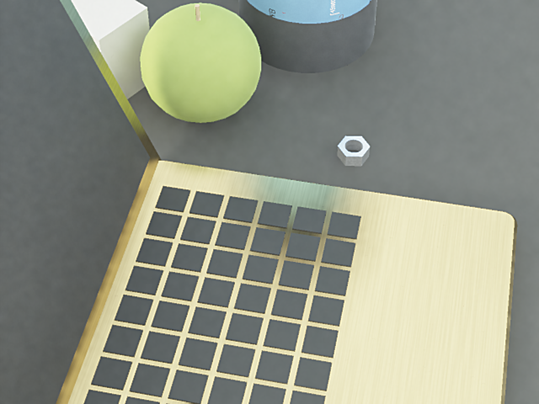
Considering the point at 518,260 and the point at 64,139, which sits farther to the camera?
the point at 518,260

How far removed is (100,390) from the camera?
0.517 metres

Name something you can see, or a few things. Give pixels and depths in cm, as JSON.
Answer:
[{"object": "nut", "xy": [353, 145], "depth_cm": 63.6}]

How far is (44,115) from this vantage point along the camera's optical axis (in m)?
0.512

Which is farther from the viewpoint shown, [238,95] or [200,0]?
[200,0]

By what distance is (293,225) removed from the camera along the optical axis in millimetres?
584

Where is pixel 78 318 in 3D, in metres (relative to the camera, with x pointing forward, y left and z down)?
(0.526, 0.092, 0.056)

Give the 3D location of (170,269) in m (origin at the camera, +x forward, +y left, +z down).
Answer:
(0.565, 0.051, 0.035)

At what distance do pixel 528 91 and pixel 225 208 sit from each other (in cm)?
21.2

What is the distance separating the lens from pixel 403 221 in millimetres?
586

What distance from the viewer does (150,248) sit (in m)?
0.573

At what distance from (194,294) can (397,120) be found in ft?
0.591

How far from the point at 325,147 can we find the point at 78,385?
0.689 ft

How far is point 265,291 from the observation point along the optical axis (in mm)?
554

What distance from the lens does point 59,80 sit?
20.73 inches

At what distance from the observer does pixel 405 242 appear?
577 mm

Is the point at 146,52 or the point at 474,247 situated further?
the point at 146,52

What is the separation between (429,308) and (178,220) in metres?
0.142
